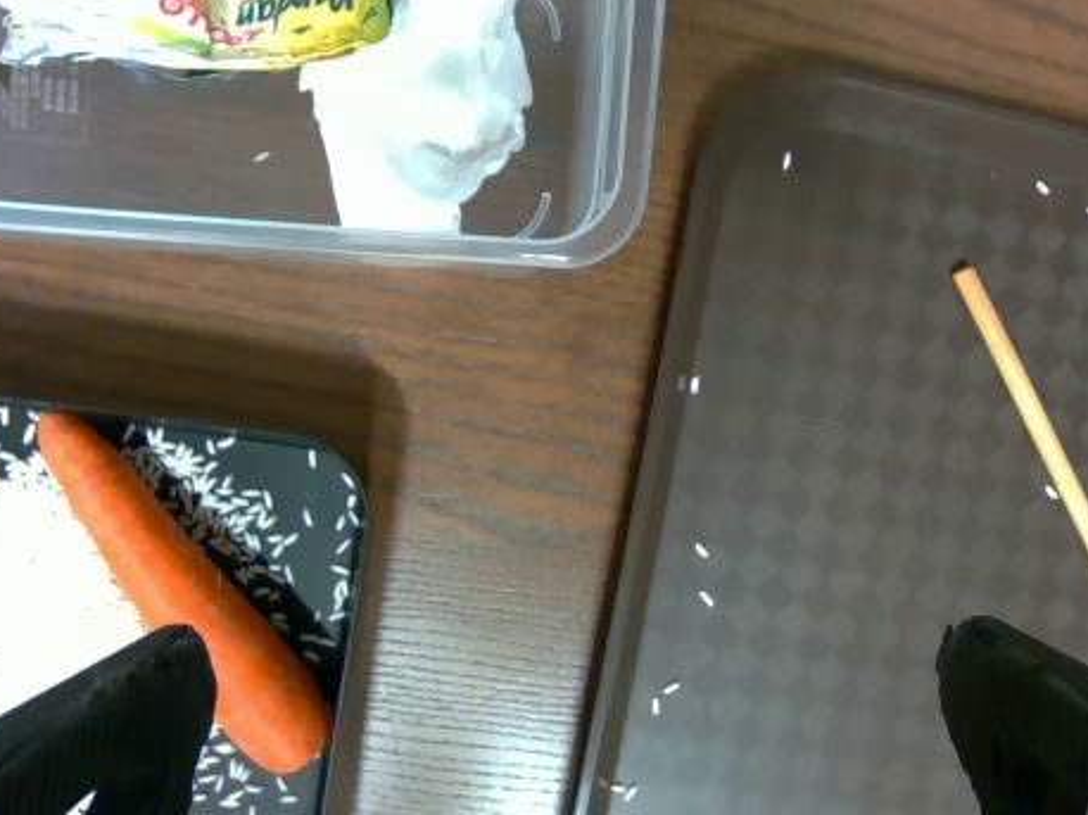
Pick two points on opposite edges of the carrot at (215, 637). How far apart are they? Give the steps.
Actual size ≈ 13.9 cm
Edge pixels: (44, 422), (312, 758)
Apparent size = sqrt((312 - 44)^2 + (758 - 422)^2) = 430 px
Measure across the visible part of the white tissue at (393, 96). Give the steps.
Actual size ≈ 7.0 cm
Edge pixels: (314, 96), (530, 96)
Apparent size = 530 - 314 = 216 px
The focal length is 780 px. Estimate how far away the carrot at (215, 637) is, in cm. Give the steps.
Depth = focal length * actual size / apparent size = 780 * 13.9 / 430 = 25.2 cm
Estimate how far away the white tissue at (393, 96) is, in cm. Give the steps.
Depth = focal length * actual size / apparent size = 780 * 7.0 / 216 = 25.3 cm
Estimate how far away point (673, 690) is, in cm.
28.3
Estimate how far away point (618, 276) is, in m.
0.28
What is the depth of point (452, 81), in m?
0.25
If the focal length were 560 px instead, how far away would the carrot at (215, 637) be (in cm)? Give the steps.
Depth = focal length * actual size / apparent size = 560 * 13.9 / 430 = 18.1 cm
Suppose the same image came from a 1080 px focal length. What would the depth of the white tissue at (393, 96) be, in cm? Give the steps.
Depth = focal length * actual size / apparent size = 1080 * 7.0 / 216 = 35.0 cm
